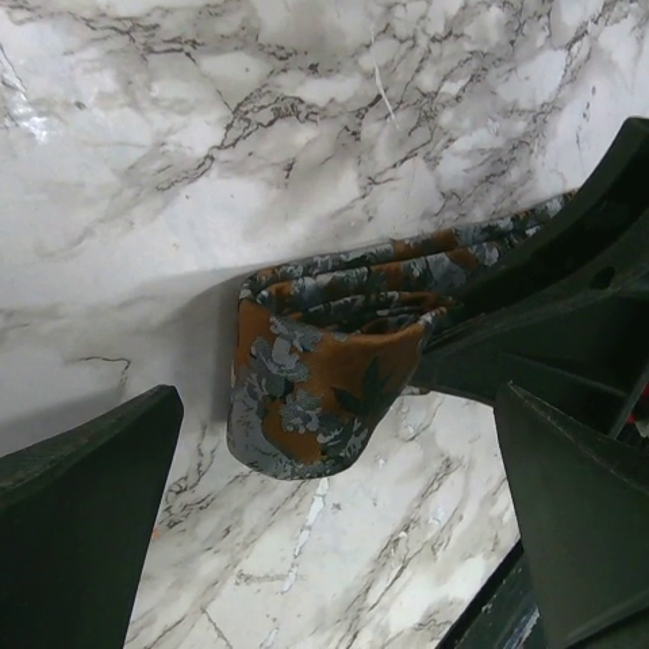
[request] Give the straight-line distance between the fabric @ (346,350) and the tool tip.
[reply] The gap is 14 mm.
